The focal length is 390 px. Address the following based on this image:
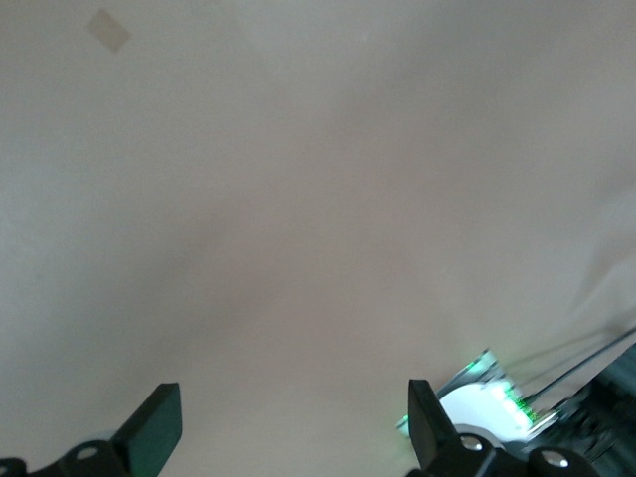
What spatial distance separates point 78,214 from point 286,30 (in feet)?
0.915

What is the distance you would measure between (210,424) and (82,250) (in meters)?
0.282

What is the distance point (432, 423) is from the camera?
0.380ft

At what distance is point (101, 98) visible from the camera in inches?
14.10

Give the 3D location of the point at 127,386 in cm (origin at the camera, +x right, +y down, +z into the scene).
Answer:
(-23.5, 17.4, 46.4)

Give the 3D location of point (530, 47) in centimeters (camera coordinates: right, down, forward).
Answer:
(25.1, -23.5, 45.8)

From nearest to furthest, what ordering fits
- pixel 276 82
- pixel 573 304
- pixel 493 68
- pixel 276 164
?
pixel 276 82, pixel 276 164, pixel 493 68, pixel 573 304

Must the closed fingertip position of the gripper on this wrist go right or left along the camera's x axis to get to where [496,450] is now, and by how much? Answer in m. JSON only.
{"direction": "right", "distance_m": 0.058}

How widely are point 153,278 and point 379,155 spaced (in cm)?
29.3

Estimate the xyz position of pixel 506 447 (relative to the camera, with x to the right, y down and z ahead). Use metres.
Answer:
(0.258, 0.286, 0.532)

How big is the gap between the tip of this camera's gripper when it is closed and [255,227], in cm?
29.5

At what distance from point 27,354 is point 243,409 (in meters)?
0.263

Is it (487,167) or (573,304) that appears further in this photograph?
(573,304)

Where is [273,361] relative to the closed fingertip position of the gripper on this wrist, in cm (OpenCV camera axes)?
(-5.2, 9.5, 34.5)

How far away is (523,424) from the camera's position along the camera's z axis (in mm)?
589

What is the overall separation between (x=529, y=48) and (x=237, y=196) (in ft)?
1.277

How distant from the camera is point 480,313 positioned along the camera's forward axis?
585 millimetres

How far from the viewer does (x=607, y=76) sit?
0.501m

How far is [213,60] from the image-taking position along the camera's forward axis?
37.2 centimetres

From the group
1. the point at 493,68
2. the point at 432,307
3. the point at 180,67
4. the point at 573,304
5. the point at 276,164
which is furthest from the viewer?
the point at 573,304

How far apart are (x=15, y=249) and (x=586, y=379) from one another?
0.906 meters

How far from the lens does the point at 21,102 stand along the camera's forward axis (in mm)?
342

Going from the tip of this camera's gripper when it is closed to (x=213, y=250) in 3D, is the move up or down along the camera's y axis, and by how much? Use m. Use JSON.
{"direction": "up", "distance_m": 0.053}

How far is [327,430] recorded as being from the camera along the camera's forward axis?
57.9cm

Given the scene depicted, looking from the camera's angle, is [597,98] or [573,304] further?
[573,304]

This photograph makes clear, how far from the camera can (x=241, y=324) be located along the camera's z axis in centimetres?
47.8

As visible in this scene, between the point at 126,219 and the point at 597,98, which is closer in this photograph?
the point at 126,219
